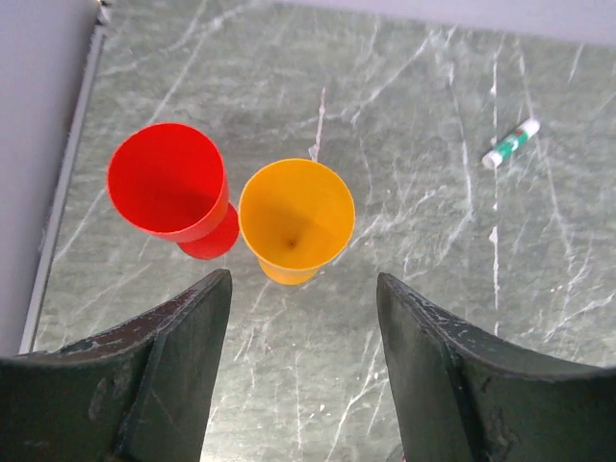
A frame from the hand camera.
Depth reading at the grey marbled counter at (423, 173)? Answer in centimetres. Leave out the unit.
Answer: 45.7
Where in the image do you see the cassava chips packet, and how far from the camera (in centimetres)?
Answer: Cassava chips packet not found
